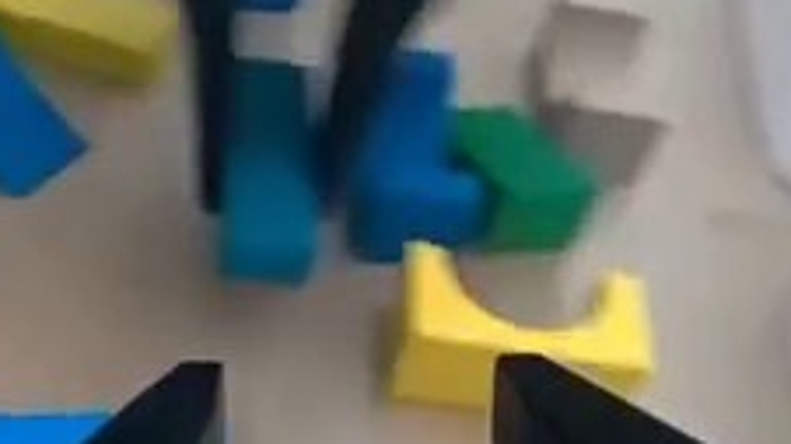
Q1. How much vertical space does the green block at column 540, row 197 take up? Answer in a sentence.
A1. It's 2.3 centimeters tall.

